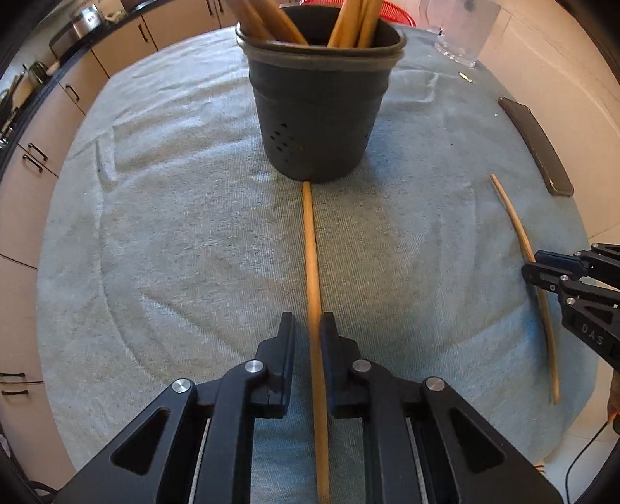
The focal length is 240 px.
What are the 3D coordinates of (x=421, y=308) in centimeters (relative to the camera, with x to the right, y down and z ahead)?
(7.2, 3.2, 13.7)

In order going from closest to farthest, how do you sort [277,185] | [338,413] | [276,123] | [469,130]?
[338,413]
[276,123]
[277,185]
[469,130]

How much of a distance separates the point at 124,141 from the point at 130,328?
0.638 ft

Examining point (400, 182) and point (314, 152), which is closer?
point (314, 152)

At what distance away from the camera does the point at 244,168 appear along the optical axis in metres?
0.162

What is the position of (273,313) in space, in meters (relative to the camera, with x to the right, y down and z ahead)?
(-0.020, 0.032, 0.137)

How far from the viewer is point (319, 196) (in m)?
0.156

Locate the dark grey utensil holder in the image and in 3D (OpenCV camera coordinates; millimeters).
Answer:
(318,116), at (5, -68, 99)

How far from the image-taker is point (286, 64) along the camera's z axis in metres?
0.071

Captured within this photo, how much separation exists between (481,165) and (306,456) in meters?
0.275

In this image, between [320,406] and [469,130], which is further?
[469,130]

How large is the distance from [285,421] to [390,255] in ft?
0.403

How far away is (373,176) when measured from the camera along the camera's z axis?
0.161m

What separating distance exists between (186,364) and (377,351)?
120mm

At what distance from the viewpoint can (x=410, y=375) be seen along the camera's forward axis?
4.98 inches

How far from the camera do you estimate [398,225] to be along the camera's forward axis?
152 millimetres

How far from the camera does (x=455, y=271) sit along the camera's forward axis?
0.143 meters

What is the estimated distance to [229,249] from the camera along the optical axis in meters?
0.146
